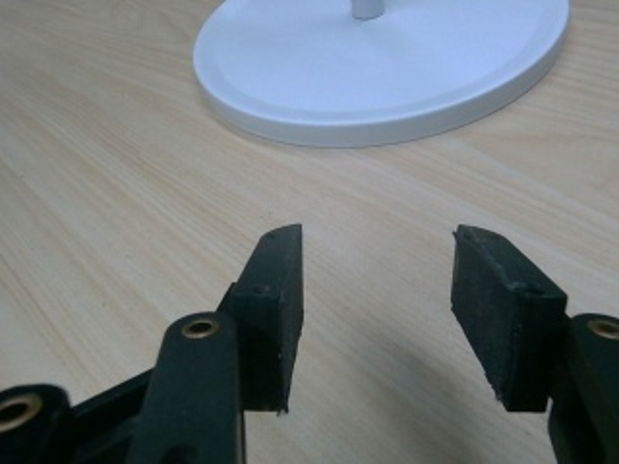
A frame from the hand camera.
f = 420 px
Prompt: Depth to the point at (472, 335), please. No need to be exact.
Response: about 0.08 m

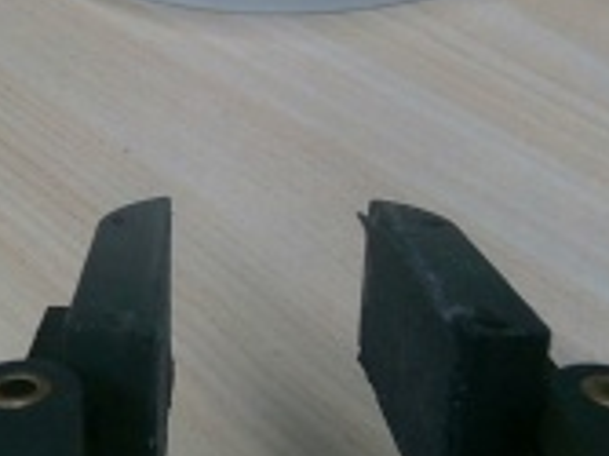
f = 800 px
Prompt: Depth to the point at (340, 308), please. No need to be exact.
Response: about 0.14 m

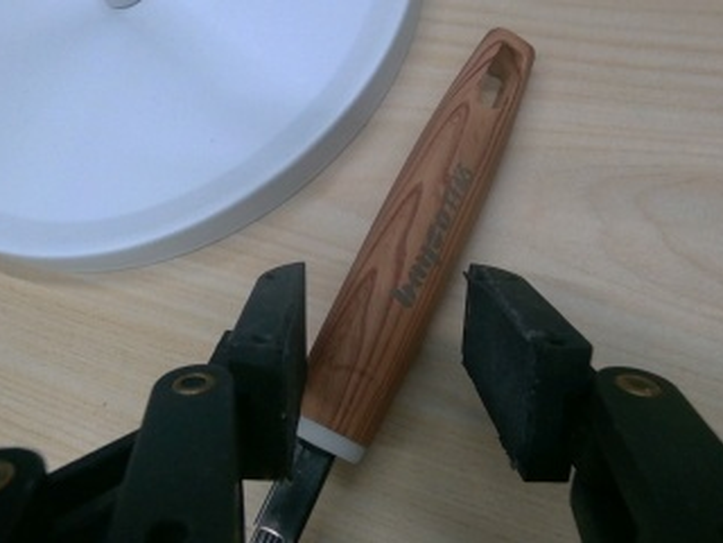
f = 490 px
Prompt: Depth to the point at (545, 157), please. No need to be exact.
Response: about 0.14 m

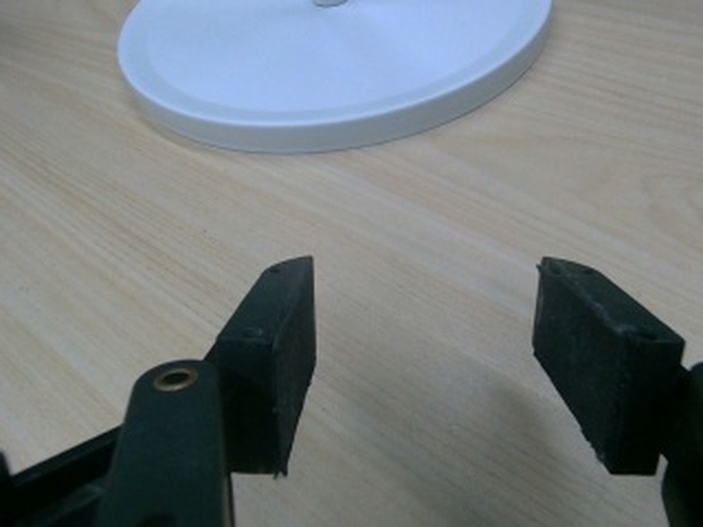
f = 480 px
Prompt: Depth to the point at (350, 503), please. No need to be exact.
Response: about 0.11 m

